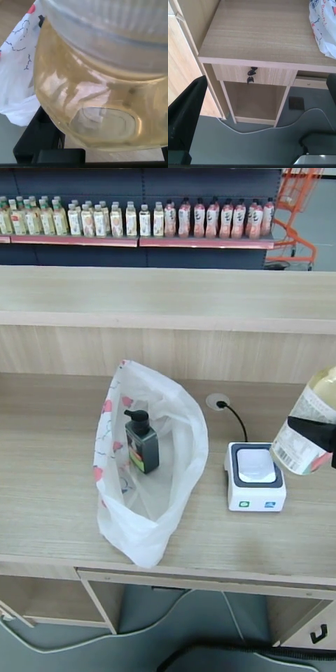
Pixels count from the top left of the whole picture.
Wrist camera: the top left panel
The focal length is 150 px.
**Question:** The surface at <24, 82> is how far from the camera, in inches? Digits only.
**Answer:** 16

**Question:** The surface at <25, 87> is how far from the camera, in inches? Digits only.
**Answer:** 16

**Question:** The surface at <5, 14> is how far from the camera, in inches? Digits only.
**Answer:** 25

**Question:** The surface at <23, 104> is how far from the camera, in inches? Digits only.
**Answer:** 13

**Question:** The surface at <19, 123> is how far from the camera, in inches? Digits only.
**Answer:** 15

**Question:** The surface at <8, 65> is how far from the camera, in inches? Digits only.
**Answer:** 14

